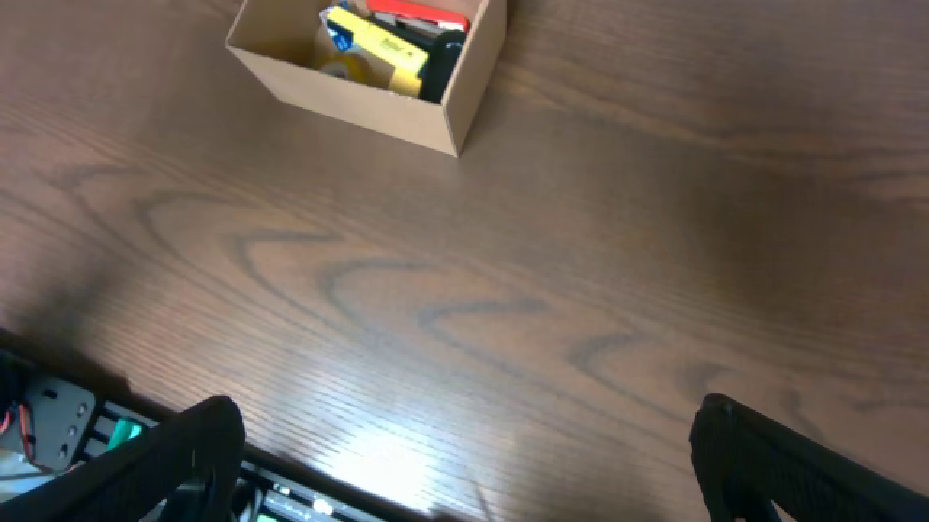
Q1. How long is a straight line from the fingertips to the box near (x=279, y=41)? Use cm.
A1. approx. 44.1cm

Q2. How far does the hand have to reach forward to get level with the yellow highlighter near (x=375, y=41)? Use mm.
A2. approx. 407mm

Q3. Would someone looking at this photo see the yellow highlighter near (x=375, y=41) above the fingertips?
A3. yes

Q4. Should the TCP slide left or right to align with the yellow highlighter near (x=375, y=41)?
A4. left

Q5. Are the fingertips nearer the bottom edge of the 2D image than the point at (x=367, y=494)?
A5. no

